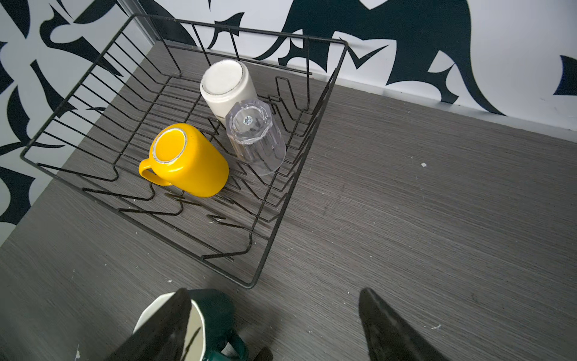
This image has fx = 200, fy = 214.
1. Say the depth of the spot at 125,74. Say it as you would aloud.
fifty-six centimetres
2. Depth estimate for the spot at 295,265, please. Say it as you would aloud.
thirty-one centimetres
3. what is distance between the spot at 478,32 and the spot at 139,100
Say it as you would aloud.
sixty-six centimetres
4. What's the distance to the spot at 230,87 from the camera position? Say it as you would aloud.
thirty centimetres
